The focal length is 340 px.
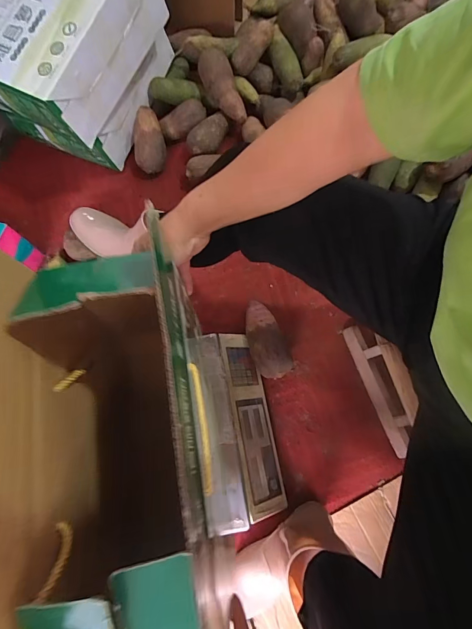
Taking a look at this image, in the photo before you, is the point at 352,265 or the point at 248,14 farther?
the point at 248,14

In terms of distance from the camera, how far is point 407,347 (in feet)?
1.428

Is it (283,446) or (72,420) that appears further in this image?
(283,446)

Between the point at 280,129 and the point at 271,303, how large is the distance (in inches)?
19.50

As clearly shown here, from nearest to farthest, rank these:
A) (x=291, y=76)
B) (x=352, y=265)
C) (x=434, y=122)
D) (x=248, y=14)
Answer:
(x=434, y=122)
(x=352, y=265)
(x=291, y=76)
(x=248, y=14)

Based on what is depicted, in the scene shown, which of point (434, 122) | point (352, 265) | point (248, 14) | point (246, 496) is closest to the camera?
point (434, 122)

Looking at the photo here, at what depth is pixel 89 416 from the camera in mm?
393

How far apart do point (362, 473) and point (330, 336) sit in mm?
276

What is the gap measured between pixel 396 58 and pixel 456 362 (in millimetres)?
242

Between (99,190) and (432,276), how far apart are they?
805 mm

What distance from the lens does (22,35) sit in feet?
2.090

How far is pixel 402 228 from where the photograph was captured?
1.404 feet

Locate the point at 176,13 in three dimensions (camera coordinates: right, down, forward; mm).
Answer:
(-171, -868, 990)

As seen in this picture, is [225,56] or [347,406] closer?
[347,406]

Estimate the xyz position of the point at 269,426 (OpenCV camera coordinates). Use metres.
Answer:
(0.066, 0.224, 0.686)

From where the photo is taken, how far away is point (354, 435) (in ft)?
2.245

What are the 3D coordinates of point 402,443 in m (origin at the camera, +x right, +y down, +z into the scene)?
(0.317, 0.246, 0.657)

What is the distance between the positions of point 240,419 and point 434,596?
1.183 ft

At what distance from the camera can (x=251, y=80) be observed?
892mm

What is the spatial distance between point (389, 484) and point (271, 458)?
230 millimetres

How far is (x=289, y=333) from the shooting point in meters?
0.753

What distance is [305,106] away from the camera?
0.298 meters

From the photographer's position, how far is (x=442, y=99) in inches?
8.97
